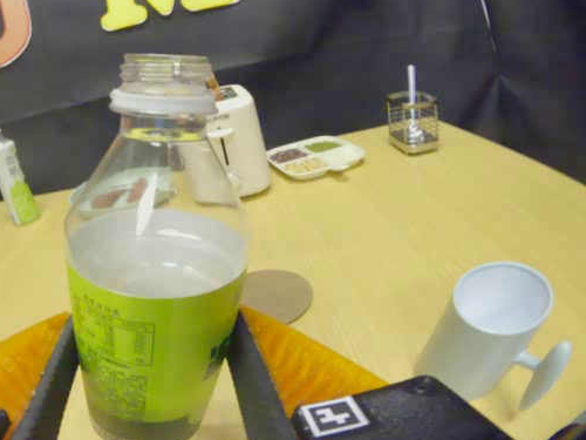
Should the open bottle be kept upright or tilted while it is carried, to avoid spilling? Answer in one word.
Upright
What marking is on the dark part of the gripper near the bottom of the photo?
It has a square black and white marker.
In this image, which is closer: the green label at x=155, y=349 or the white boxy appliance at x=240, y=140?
green label
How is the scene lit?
Bright and fairly even
